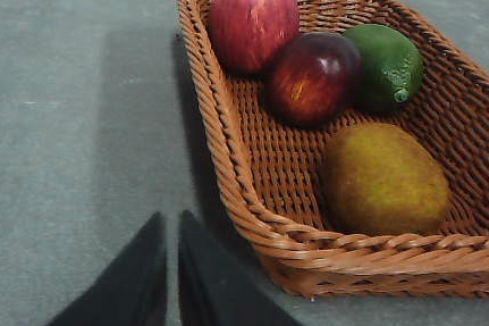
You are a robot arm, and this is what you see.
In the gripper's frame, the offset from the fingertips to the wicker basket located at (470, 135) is 18 centimeters to the right, 6 centimeters down and 19 centimeters forward.
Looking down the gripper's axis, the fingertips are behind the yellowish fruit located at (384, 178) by 12 centimeters.
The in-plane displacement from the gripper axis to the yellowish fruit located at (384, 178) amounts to 10 centimeters to the right and 6 centimeters down.
